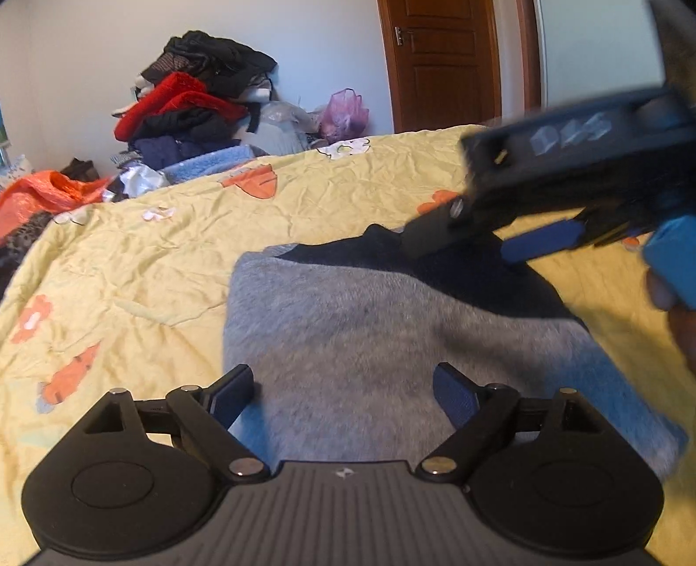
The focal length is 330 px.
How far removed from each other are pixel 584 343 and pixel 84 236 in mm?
690

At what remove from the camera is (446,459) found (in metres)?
0.06

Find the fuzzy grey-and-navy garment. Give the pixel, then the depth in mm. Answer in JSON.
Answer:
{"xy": [392, 341], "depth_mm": 164}

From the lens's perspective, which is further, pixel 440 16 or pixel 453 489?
pixel 440 16

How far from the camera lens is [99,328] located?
10.25 inches

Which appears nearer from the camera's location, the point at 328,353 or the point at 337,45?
the point at 328,353

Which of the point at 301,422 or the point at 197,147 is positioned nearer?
the point at 301,422

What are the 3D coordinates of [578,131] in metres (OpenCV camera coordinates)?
(0.060, -0.040, 0.064)

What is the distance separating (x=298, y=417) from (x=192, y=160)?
0.82m

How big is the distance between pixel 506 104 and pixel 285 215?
2.58 metres

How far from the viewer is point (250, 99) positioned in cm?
156.4

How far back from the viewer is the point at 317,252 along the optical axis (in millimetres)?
247

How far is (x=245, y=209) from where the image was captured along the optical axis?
0.42m

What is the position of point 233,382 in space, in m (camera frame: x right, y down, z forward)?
(-0.045, 0.039, 0.121)

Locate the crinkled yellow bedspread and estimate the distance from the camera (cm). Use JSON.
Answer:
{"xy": [142, 271], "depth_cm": 33.1}

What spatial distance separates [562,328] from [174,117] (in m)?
1.63

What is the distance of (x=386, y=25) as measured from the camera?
5.682 feet

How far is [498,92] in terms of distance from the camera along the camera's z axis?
6.874ft

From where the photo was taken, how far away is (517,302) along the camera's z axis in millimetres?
178
